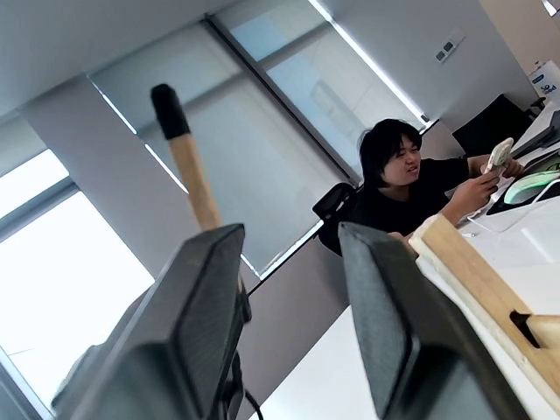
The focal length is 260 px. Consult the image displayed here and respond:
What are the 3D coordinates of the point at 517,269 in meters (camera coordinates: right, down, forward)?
(0.408, 0.081, 0.461)

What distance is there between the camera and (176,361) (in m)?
0.060

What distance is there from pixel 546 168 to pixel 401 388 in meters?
0.906

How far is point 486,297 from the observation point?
21.0cm

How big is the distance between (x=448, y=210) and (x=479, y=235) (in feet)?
0.515

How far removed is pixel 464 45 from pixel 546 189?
181.8 centimetres

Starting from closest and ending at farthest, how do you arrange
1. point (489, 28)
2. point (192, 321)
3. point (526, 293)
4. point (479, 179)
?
point (192, 321) → point (526, 293) → point (479, 179) → point (489, 28)

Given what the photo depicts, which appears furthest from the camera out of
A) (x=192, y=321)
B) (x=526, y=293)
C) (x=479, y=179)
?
(x=479, y=179)

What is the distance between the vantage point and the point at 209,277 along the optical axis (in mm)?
71

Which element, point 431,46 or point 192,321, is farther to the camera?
point 431,46

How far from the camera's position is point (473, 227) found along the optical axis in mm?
728

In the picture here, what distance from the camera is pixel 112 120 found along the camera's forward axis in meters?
1.769

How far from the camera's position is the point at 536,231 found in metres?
0.510

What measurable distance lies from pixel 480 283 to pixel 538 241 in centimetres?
41.0

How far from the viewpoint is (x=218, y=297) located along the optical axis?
0.076 metres

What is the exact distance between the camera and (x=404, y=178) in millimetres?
1026

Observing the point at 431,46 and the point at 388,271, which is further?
the point at 431,46

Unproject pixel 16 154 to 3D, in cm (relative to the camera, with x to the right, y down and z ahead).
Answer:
(-173.2, -44.6, 169.7)

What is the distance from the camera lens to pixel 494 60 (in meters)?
1.743

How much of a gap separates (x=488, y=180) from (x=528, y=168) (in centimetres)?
15.6

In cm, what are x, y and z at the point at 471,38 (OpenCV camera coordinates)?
(126.5, -124.3, 176.9)

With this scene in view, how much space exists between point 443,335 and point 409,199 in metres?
1.138

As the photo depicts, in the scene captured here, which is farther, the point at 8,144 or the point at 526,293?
the point at 8,144
